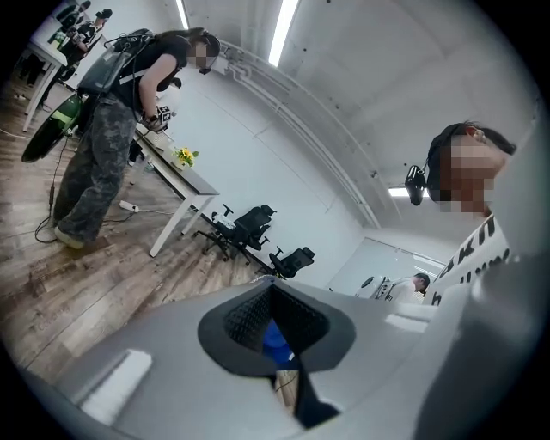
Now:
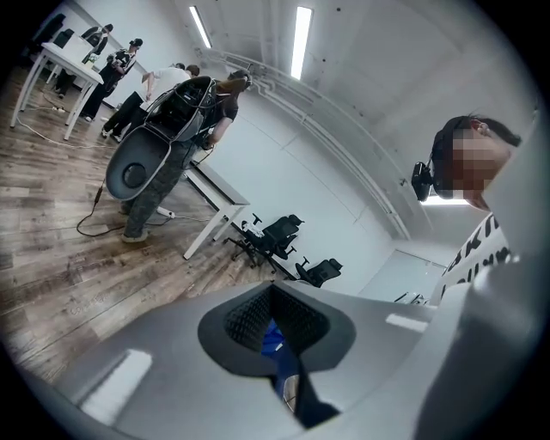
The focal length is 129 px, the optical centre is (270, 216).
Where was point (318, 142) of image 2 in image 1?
[292, 131]
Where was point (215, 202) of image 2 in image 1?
[182, 193]
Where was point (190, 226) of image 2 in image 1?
[156, 220]
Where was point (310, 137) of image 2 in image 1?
[284, 127]
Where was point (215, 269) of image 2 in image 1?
[184, 265]
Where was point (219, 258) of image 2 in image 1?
[189, 253]
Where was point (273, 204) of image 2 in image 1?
[245, 193]
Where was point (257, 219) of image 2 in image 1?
[228, 210]
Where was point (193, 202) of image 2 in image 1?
[160, 194]
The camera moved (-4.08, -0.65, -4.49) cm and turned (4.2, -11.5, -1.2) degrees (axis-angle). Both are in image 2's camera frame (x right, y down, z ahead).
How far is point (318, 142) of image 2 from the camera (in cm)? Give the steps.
Same point in image 1: (292, 131)
Lens distortion: too large to triangulate
Depth ≈ 275.3 cm
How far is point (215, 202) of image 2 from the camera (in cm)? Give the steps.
Same point in image 1: (182, 193)
Lens distortion: too large to triangulate
Depth ≈ 279.7 cm
